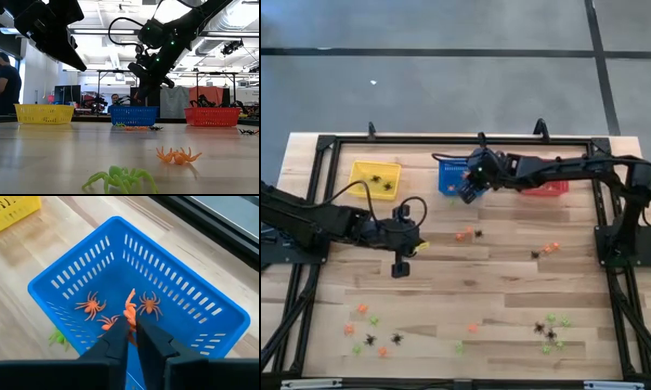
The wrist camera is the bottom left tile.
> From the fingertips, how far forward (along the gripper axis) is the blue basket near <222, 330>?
0.032 m
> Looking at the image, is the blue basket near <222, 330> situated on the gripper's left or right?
right
